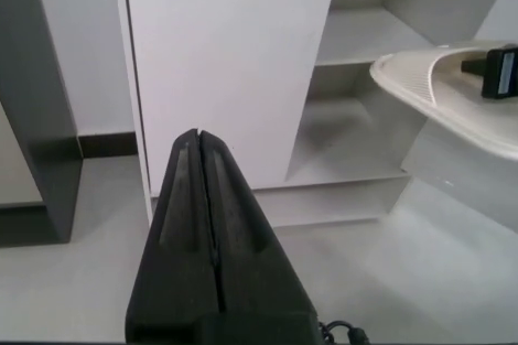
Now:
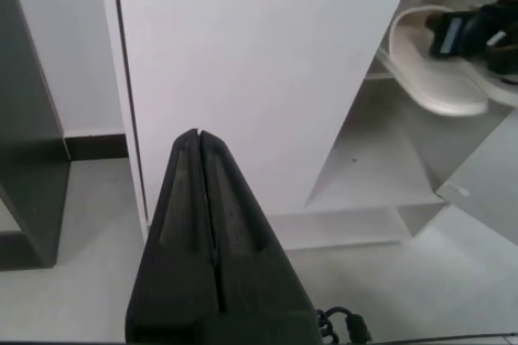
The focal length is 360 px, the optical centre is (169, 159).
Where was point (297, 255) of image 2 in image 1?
[284, 232]
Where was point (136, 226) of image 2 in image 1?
[141, 211]
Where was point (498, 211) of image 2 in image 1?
[449, 176]
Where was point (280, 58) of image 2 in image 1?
[249, 42]
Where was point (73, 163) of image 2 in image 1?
[85, 161]
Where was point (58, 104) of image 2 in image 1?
[74, 106]
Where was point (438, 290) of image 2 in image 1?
[412, 259]
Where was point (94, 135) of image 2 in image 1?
[104, 134]
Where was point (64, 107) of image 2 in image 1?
[79, 109]
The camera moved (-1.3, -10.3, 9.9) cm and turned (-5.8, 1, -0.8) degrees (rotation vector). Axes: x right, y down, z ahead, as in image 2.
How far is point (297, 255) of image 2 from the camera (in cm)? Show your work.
In image 1: (284, 232)
Lens distortion: small
Without the rotation = (284, 232) rotated by (5.8, -1, 0.8) degrees = (275, 196)
Disparity in y = 196 - 255 = -59 px
Pixels from centre = 196 - 159 = 37 px
Depth = (focal length * move down - pixels from centre * move ahead) / disparity = (360 * (-10.3) - 37 * 9.9) / (-59) = (-3708 - 366.3) / (-59) = -4074.3 / (-59) = 69.1 cm
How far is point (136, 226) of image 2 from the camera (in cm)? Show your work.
In image 1: (141, 211)
Lens distortion: small
Without the rotation = (141, 211) rotated by (5.8, -1, 0.8) degrees = (134, 174)
Disparity in y = 174 - 226 = -52 px
Pixels from centre = 174 - 159 = 15 px
Depth = (focal length * move down - pixels from centre * move ahead) / disparity = (360 * (-10.3) - 15 * 9.9) / (-52) = (-3708 - 148.5) / (-52) = -3856.5 / (-52) = 74.2 cm
